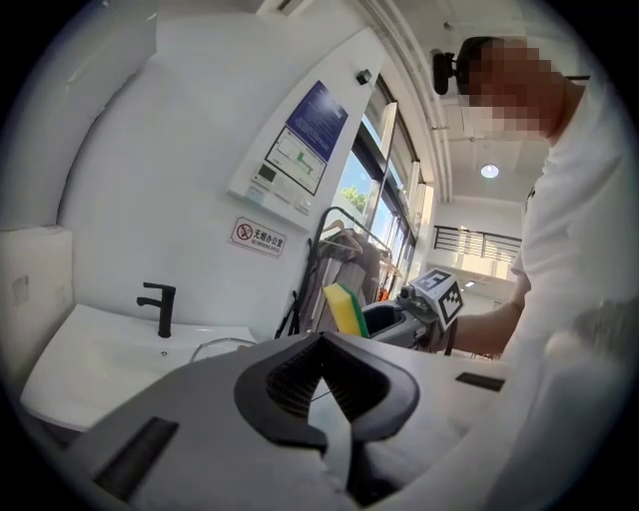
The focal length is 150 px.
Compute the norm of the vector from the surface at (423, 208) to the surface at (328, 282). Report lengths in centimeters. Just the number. 428.0
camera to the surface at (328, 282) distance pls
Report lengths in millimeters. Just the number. 966
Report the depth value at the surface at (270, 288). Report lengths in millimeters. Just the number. 724
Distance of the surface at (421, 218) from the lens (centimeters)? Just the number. 367.3
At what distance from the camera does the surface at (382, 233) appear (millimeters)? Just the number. 2275
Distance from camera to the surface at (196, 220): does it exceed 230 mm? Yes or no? yes
